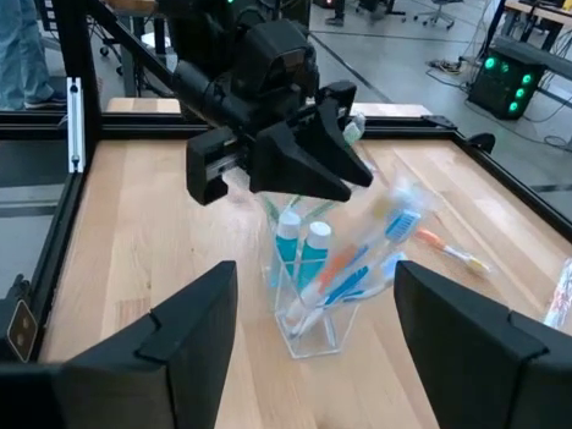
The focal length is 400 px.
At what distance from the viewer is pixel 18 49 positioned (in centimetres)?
211.2

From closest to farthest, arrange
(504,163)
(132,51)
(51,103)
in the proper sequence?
(132,51) < (51,103) < (504,163)

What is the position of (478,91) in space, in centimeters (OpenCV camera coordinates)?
(177.7, -114.2, 363.7)

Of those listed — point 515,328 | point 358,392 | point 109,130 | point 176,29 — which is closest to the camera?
point 515,328

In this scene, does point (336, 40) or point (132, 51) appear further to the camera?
point (336, 40)

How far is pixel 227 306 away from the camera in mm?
90

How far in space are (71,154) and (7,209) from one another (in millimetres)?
1431

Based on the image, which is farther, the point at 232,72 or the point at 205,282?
the point at 232,72

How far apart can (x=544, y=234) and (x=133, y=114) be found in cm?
73.3

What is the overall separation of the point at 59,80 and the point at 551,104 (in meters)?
4.128

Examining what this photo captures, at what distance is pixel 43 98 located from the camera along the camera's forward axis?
7.628 ft

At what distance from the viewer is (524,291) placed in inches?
20.04

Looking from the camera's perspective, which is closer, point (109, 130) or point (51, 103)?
point (109, 130)

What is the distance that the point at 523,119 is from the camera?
3497mm

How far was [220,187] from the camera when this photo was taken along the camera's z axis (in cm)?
30.8

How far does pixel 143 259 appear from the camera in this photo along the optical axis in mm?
473

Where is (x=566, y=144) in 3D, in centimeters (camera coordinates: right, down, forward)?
(222.9, -55.5, 312.8)

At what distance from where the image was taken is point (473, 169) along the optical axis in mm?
762

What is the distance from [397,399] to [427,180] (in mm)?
433

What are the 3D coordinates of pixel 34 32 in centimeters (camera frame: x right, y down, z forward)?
(-139.4, -101.1, 215.9)

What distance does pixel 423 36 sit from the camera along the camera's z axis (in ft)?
17.857

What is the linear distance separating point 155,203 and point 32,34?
7.298ft

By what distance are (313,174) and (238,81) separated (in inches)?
3.83
